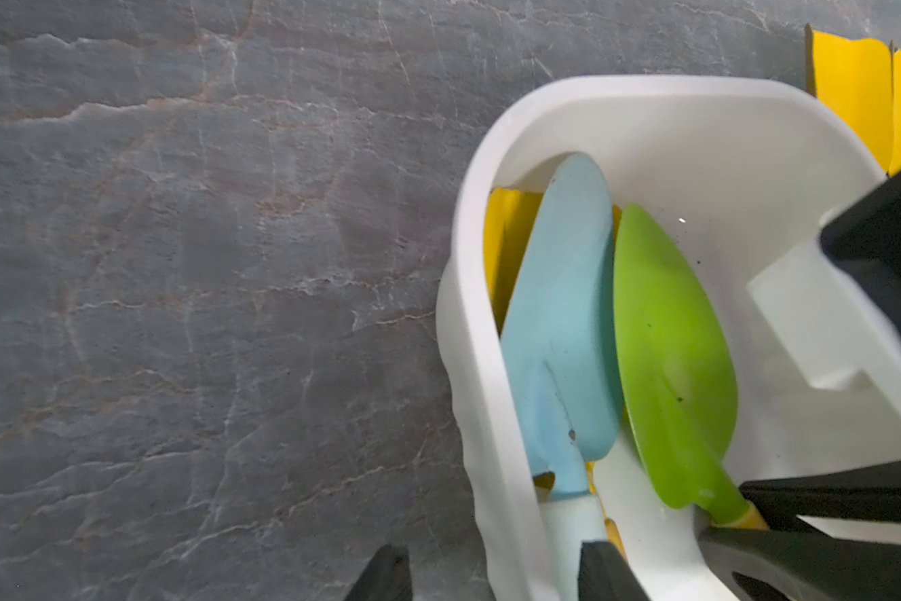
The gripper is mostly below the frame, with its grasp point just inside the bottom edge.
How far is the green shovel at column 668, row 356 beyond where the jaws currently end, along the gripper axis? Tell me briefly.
About 3.4 in.
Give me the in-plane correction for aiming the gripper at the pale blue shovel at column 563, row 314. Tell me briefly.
The offset is 1.0 in right and 0.9 in up.
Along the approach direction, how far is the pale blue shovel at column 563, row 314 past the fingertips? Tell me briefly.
About 2.7 in.
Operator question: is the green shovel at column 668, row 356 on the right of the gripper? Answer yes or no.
yes
